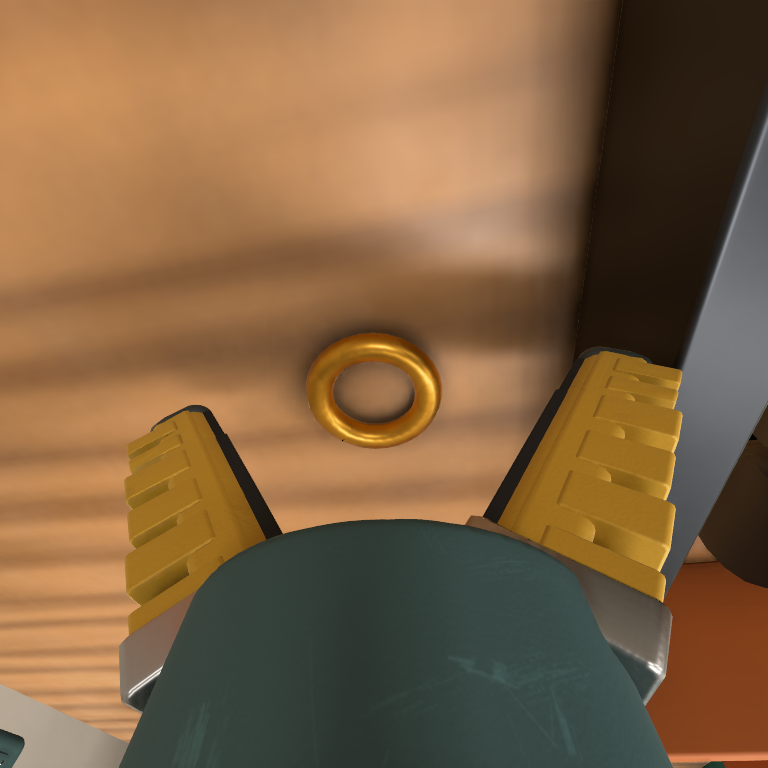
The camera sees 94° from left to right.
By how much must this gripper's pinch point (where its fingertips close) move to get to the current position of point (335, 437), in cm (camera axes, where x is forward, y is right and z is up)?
(4.6, -2.5, -1.4)

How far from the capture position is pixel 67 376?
159mm

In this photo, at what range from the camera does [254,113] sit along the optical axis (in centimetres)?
10.6

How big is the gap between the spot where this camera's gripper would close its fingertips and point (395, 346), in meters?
0.03

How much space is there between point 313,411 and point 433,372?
0.180 ft

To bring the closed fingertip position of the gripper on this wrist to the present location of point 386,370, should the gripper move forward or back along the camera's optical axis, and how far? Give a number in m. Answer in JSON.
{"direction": "forward", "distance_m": 0.037}

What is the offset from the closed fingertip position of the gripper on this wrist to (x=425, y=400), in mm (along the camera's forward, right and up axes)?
(32, 15, 3)

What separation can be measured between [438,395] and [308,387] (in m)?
0.06

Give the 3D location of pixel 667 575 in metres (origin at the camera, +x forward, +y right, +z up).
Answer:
(0.143, 0.115, -0.078)

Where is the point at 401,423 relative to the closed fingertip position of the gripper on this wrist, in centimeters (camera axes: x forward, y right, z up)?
(4.3, 0.6, -0.8)

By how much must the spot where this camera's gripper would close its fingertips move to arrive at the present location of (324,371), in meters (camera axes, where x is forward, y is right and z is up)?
(0.024, -0.026, 0.016)

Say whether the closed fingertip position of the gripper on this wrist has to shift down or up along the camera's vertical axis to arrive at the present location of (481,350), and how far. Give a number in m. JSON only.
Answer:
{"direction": "up", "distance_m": 0.025}

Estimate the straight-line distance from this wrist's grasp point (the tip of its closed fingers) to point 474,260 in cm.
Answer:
6.4

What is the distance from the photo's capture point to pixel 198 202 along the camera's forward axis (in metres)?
0.12

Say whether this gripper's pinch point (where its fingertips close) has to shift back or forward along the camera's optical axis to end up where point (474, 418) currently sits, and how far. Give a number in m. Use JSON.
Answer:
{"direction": "forward", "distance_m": 0.052}

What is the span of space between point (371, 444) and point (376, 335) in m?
0.05

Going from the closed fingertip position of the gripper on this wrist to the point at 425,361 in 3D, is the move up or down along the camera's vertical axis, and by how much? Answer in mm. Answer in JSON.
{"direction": "up", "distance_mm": 20}

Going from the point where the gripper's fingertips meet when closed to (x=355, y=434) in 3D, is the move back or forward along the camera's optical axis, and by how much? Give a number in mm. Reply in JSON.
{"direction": "forward", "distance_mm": 44}

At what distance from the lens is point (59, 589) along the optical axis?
26.8 centimetres

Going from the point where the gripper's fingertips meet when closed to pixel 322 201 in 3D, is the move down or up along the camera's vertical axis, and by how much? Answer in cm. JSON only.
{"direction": "up", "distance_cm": 7.2}
